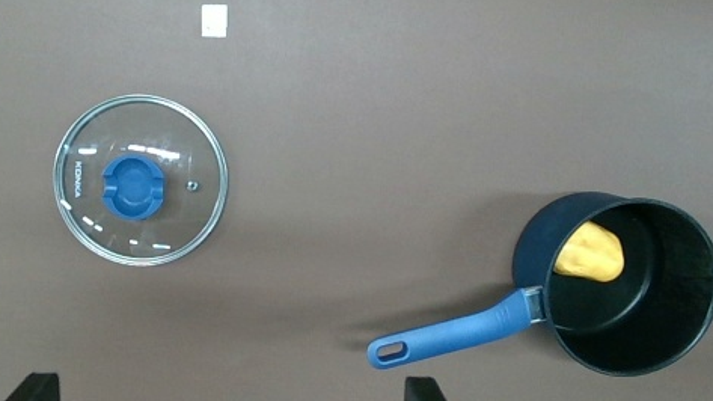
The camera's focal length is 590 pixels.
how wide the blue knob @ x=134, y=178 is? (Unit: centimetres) Approx. 5.3 centimetres
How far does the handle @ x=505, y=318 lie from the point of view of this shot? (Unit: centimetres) Approx. 53.2 centimetres
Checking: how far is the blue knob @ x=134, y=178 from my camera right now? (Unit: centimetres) Approx. 54.5 centimetres
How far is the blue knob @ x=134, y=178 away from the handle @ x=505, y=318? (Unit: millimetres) Approx. 365 millimetres
